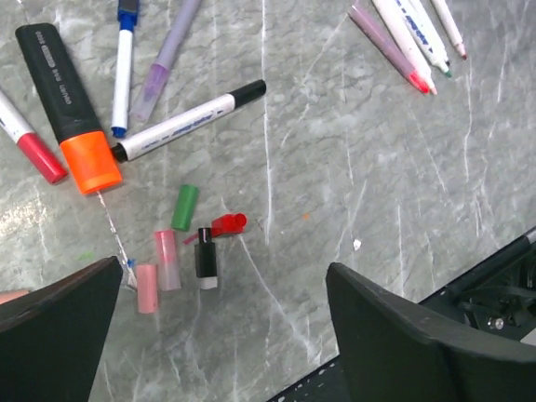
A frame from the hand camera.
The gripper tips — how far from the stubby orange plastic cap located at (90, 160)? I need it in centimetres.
About 12.1 centimeters from the stubby orange plastic cap located at (90, 160).
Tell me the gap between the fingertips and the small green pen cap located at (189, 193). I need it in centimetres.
The gap is 10.5 centimeters.
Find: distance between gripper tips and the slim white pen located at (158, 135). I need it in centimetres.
Around 12.8 centimeters, I'd say.
